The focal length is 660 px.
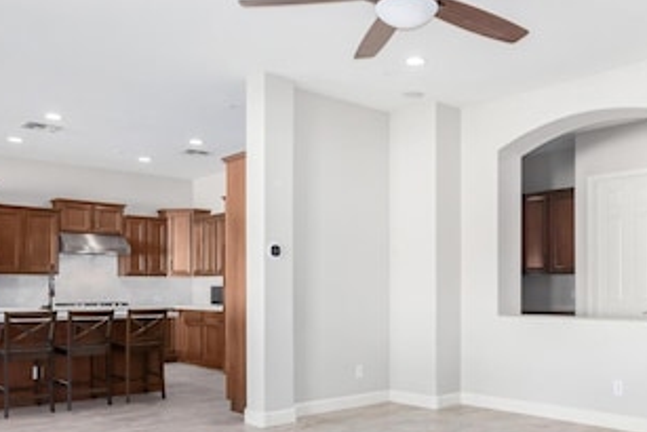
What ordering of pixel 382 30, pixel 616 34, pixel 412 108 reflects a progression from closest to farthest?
pixel 382 30, pixel 616 34, pixel 412 108

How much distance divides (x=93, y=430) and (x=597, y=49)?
510 centimetres

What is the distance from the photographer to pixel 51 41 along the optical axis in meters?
5.21

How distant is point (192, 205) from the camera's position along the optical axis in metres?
11.5

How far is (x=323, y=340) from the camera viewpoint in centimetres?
616

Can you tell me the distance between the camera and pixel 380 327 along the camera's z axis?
661cm

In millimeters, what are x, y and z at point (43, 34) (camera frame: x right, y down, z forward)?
(-2008, -1290, 5082)

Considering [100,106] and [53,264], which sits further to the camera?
[53,264]

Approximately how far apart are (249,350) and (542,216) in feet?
13.5

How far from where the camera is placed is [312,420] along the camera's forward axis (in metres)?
5.75

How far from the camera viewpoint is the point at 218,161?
32.3ft

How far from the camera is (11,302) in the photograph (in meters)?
9.49

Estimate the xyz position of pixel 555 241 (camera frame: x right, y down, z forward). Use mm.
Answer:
(2762, 308, 7614)

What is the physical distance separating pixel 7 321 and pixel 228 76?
9.89ft

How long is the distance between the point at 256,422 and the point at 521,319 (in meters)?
2.62

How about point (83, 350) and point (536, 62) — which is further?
point (83, 350)

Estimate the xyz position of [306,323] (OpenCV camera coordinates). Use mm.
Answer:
(-143, 1005, 6048)

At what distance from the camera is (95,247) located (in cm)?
976

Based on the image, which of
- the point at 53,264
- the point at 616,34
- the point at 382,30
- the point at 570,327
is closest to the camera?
the point at 382,30

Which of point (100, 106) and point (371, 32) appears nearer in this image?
point (371, 32)

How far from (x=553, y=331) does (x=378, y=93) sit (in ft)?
8.94

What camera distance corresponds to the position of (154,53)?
5.43 metres

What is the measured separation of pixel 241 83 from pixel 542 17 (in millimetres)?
2783
